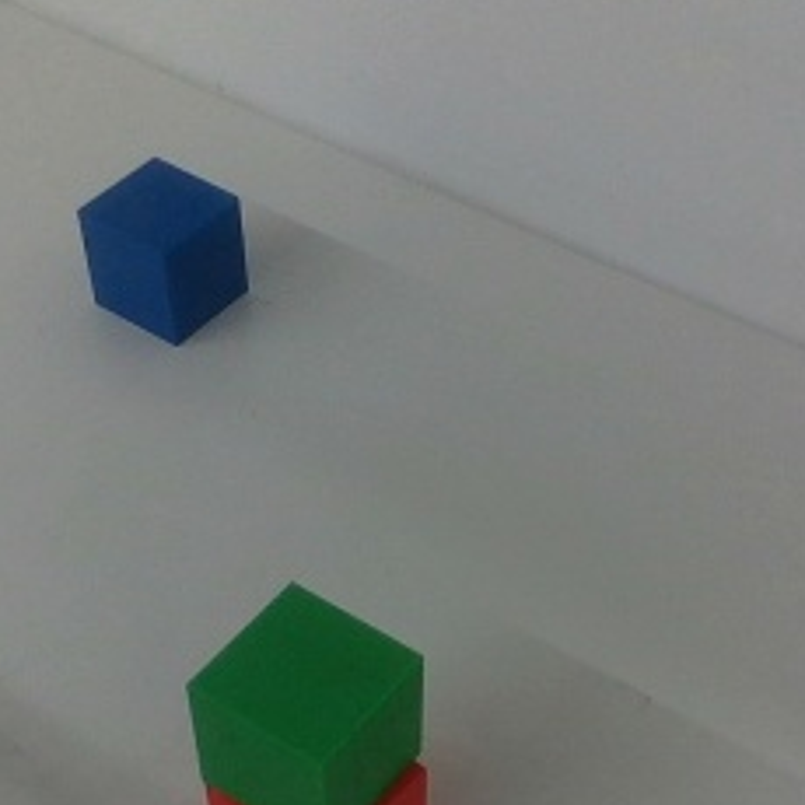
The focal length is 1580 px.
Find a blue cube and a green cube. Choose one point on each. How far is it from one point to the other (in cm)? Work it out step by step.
Blue cube: at (162, 232), depth ~ 66.6 cm
Green cube: at (313, 687), depth ~ 45.1 cm
Gap across the image ~ 19.4 cm
Depth gap = 66.6 - 45.1 = 21.5 cm
Straight-line distance = sqrt(gap across the image**2 + depth gap**2) = sqrt(19.4**2 + 21.5**2) = 29.0 cm
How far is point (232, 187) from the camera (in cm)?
77.6
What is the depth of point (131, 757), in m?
0.560
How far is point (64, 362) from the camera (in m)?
0.694
